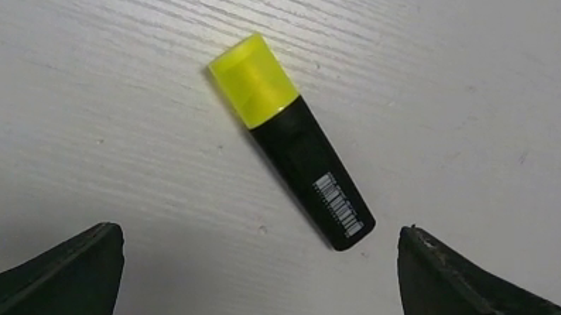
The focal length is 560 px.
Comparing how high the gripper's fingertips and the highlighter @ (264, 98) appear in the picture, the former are lower.
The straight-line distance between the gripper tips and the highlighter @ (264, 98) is 97 mm.
